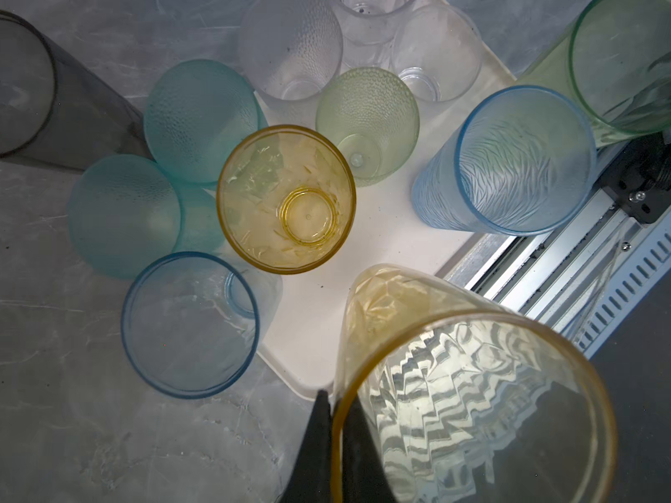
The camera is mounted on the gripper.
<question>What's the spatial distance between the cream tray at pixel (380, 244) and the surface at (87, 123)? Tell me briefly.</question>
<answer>Around 25.8 cm.</answer>
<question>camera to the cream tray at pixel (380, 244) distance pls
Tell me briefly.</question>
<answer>30.7 cm or so.</answer>
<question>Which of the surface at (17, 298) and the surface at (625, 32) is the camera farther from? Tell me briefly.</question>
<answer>The surface at (17, 298).</answer>
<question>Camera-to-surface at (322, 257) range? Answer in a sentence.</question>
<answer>I'd say 16.7 cm.</answer>
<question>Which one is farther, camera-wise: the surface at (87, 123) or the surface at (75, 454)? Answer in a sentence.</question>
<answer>It would be the surface at (75, 454).</answer>
